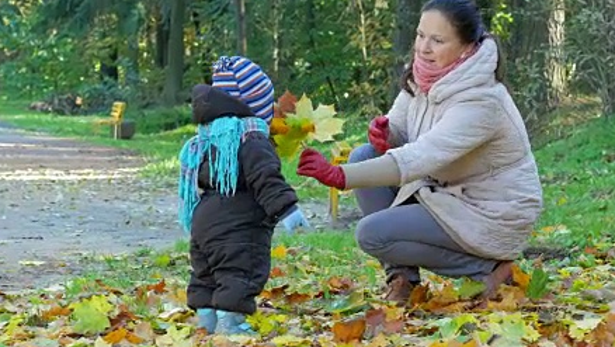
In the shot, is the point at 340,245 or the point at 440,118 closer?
the point at 440,118

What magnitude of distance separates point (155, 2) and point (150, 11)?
103cm

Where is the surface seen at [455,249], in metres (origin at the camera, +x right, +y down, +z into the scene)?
(0.63, 0.32, 6.43)

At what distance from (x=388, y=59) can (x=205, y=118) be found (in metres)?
24.6

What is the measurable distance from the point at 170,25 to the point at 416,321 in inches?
1273

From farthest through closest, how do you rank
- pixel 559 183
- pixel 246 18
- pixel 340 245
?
pixel 246 18 → pixel 559 183 → pixel 340 245

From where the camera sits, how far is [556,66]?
19.0 meters

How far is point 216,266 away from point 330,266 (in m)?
3.02

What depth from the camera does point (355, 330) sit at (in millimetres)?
5341

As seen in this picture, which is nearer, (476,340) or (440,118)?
(476,340)

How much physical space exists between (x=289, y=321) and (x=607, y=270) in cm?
236

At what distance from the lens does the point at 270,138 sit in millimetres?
6697

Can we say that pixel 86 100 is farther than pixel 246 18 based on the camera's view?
Yes

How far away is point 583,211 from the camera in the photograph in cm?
1151

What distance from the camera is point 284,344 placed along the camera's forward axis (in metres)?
5.39

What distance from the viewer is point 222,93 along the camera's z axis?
632 centimetres

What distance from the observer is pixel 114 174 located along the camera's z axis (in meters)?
21.0

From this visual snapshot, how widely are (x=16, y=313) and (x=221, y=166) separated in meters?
1.71

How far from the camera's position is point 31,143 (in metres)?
28.0

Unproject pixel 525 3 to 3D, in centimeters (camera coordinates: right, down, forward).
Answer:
(291, -227, 2007)

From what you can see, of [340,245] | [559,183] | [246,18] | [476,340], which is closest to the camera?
[476,340]

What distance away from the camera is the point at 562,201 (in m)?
12.5

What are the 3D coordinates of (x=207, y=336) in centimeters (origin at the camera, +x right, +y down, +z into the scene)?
(-40, 64, 592)
